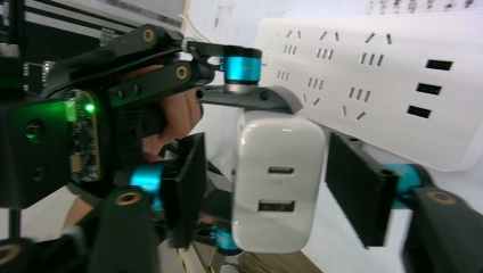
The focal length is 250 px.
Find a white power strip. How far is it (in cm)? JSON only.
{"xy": [389, 74], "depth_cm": 16.3}
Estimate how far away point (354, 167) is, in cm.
9.6
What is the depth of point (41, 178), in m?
0.09
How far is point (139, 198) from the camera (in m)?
0.08
